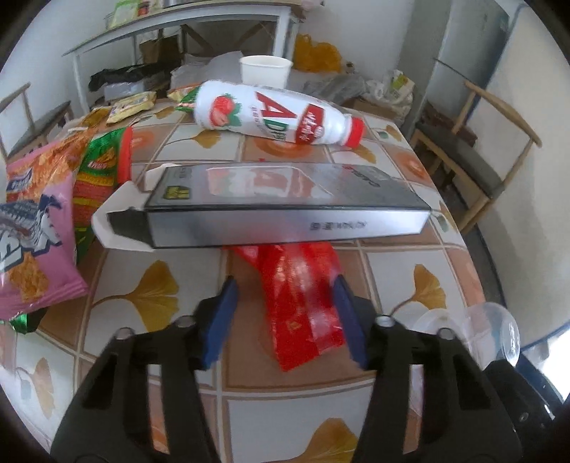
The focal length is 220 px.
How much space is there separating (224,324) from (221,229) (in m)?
0.04

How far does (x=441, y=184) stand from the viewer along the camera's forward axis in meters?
1.12

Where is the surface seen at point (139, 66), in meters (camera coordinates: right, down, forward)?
(-0.815, -0.898, 0.756)

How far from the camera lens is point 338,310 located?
0.10 metres

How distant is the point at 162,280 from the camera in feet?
0.40

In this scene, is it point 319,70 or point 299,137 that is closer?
point 299,137

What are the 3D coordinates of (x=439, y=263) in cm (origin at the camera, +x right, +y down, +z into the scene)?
(14.1, 3.4, 16.2)

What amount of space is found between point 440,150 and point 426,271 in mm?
674

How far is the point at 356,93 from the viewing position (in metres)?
1.05

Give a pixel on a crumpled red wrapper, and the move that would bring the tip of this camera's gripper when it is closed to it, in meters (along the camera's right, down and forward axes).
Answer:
[302,303], offset (0.009, 0.005, -0.022)

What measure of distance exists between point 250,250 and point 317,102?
0.18 metres

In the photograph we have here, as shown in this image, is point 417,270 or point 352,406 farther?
point 417,270

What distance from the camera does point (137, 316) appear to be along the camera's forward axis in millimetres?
103

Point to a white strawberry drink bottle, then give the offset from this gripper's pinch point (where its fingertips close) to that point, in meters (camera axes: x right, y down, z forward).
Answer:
(277, 114), offset (-0.008, -0.153, 0.079)

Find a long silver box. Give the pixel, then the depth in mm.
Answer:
[285,203], 94 mm

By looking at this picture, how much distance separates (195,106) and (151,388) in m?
0.26

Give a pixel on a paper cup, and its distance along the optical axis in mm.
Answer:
(265, 71), 237 mm

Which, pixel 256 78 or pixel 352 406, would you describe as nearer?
pixel 352 406

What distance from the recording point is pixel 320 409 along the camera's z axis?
0.285 feet

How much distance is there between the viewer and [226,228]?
0.09 metres

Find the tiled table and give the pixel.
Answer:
(142, 292)

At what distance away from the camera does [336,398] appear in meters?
0.09
